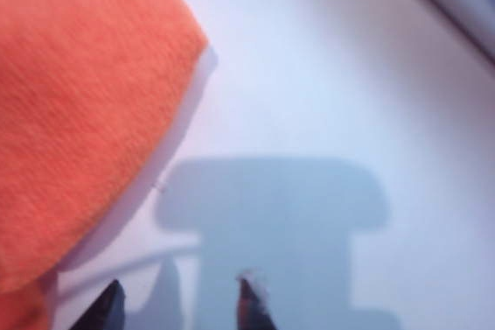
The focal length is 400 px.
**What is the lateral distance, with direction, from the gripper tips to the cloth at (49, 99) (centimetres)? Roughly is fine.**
Roughly 4 cm to the left.

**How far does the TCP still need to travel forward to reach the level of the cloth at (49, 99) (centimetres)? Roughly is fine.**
4 cm from the fingertips.

